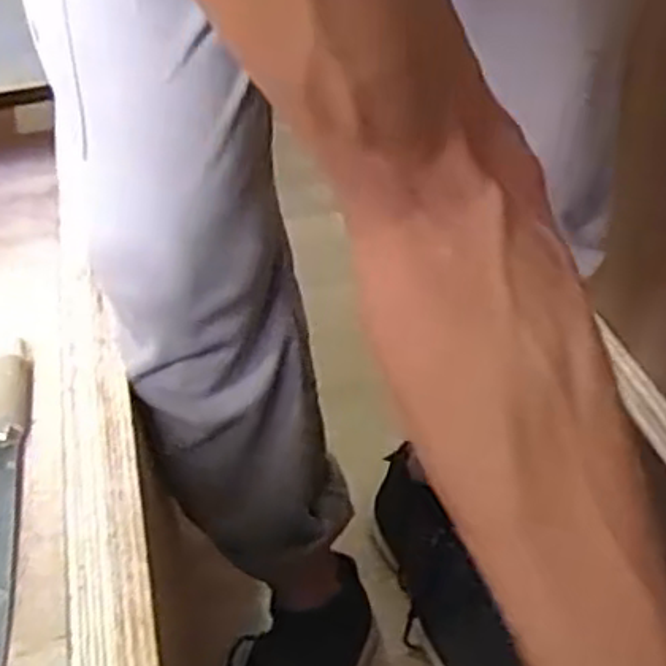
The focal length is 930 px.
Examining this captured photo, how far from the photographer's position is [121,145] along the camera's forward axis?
0.443m

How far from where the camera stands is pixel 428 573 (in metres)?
0.991

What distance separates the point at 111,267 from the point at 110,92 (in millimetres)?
77

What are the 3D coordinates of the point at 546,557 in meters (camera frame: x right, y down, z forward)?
(0.074, 0.078, 0.315)

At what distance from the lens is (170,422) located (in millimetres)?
519

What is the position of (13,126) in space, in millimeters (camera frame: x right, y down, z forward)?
(-369, -231, 1123)

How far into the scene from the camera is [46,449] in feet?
2.238

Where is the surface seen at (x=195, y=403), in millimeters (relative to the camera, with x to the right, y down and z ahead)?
(-76, 41, 514)

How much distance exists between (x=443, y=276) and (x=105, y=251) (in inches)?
7.48

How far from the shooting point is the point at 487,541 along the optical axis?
0.316m

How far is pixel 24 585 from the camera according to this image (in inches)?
22.60

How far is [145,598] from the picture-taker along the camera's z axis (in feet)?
1.226

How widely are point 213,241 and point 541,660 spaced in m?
0.247

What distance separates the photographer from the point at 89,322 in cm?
55.1

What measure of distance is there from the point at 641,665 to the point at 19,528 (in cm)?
43.4

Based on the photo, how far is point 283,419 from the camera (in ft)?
1.841
